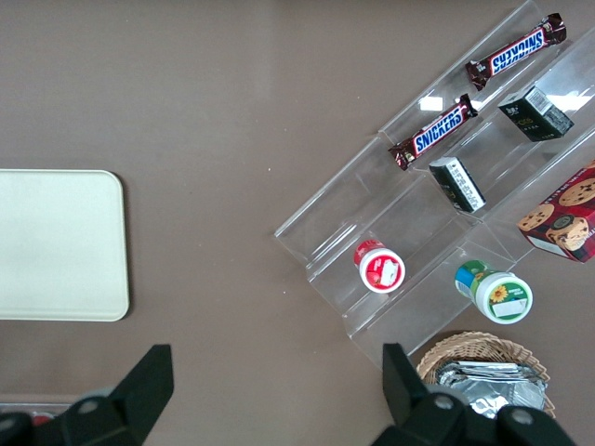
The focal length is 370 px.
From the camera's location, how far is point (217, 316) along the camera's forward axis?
622 millimetres

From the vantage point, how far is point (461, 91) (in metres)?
0.555

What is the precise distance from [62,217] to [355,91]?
0.511m

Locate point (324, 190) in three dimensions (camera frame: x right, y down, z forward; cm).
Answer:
(3.4, -4.6, 58.4)

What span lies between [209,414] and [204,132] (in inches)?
19.09

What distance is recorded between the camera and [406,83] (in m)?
0.564

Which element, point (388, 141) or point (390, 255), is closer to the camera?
point (390, 255)

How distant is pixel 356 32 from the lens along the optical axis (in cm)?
55.5

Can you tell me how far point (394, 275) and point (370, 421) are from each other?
37.4cm

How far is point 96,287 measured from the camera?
2.027 feet

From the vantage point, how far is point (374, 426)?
0.662m

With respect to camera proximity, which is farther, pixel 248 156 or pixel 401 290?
pixel 248 156

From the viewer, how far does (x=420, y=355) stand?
2.116ft

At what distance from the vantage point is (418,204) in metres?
0.589

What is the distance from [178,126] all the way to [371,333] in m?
0.428

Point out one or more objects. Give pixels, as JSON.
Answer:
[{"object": "clear acrylic stepped display rack", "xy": [437, 102]}]

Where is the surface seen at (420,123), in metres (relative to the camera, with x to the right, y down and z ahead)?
(0.179, -0.149, 0.565)
